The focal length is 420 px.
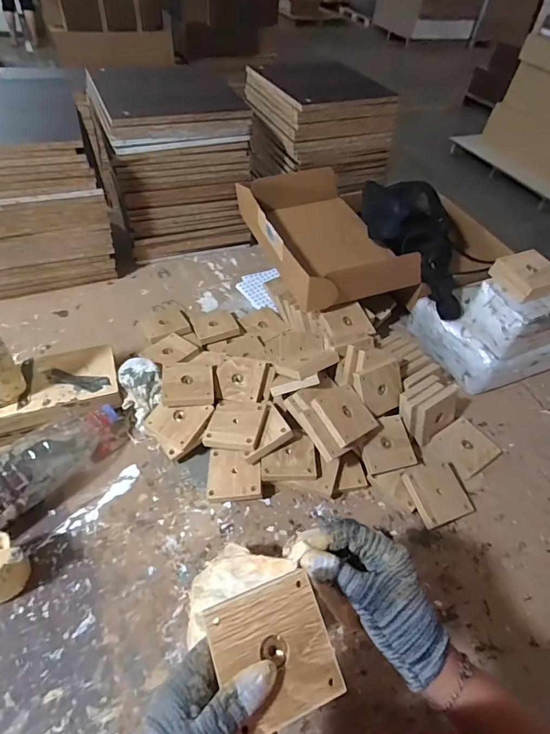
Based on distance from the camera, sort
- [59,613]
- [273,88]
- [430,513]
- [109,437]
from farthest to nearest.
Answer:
1. [273,88]
2. [109,437]
3. [430,513]
4. [59,613]

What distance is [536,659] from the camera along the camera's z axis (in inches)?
20.58

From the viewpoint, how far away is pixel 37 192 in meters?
0.73

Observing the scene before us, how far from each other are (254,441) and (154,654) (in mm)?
281

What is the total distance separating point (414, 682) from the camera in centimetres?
33.1

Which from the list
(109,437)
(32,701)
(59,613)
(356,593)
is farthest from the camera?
(109,437)

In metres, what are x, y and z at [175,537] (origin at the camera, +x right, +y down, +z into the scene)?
(-0.141, 0.240, 0.605)

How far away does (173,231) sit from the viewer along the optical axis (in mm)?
958

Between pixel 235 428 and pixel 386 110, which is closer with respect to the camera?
pixel 235 428

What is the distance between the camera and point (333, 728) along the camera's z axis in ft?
1.53

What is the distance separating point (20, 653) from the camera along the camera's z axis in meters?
0.50

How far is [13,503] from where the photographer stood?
1.850 ft

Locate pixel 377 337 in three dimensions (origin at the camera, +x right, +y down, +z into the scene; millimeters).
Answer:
(197, -57, 798)

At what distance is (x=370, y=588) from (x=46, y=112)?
35.67 inches

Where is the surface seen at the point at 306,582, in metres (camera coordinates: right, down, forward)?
(0.024, 0.163, 0.325)

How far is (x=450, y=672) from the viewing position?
0.33 m

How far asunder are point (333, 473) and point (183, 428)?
9.66 inches

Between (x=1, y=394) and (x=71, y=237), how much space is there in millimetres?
345

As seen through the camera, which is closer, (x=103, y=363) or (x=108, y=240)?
(x=103, y=363)

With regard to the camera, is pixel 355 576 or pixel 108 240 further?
pixel 108 240

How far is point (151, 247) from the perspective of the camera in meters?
0.96

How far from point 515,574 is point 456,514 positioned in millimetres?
103

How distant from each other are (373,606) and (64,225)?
31.31 inches
